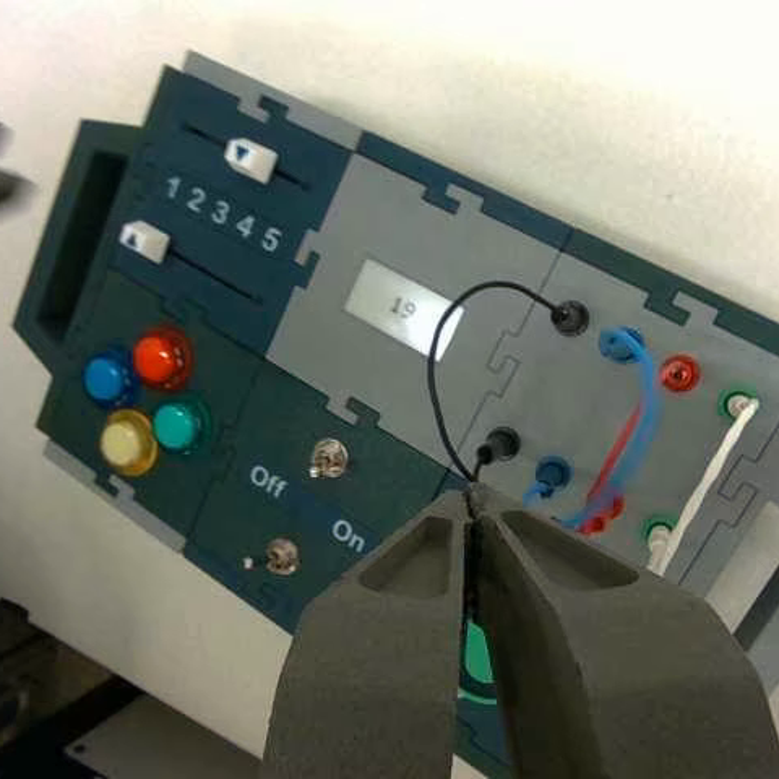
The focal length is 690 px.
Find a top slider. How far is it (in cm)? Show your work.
Position in the image: (250, 158)
Edges: (226, 148), (275, 170)
Span in the image = sqrt((275 - 226)^2 + (170 - 148)^2) = 54 px
Actual span ≈ 2.2 cm
Depth = focal length * actual span / span in the image = 690 * 2.2 / 54 = 28.1 cm
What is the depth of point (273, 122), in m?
0.305
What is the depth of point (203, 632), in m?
0.445
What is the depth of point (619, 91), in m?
0.337
